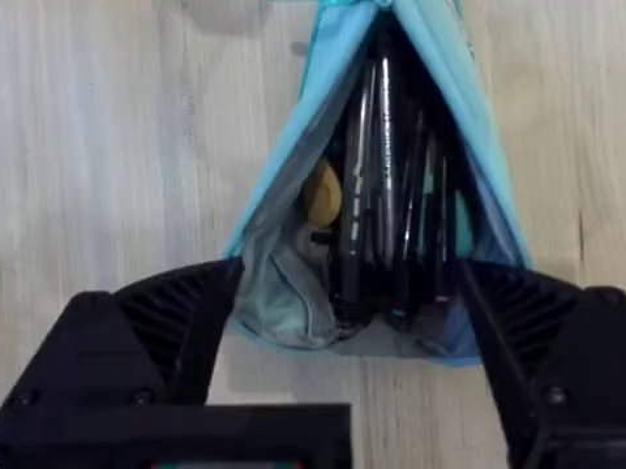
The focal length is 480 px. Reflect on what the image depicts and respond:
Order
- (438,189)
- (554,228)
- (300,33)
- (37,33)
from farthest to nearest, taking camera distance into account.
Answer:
(37,33) > (300,33) > (554,228) > (438,189)

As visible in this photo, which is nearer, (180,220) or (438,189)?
(438,189)

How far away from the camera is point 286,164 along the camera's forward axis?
0.705 feet

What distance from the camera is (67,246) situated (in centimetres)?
31.3

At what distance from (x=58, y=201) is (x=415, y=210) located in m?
0.23

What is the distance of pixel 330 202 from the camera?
0.762 feet

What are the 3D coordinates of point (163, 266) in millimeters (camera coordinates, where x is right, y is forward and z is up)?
(-92, 304, -20)

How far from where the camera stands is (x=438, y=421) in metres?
0.28

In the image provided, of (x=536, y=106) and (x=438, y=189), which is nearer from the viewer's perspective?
(x=438, y=189)

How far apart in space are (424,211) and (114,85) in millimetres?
213

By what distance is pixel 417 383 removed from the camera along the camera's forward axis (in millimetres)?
283

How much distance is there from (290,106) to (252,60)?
0.122ft

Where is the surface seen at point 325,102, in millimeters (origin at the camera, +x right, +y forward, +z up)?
(6, 216, 60)

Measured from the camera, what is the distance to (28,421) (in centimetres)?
11.0

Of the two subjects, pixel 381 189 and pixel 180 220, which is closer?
pixel 381 189

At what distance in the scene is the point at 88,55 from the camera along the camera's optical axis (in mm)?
310

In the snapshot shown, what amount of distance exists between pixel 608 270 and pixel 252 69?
24.4 cm

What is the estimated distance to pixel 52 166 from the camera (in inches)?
12.34

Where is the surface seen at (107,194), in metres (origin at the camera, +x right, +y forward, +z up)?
(-0.128, 0.309, 0.025)

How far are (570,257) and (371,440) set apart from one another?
16.1 cm

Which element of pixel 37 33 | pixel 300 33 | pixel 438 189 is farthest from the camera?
pixel 37 33

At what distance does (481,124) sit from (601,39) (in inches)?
5.36

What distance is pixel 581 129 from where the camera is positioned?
10.59 inches
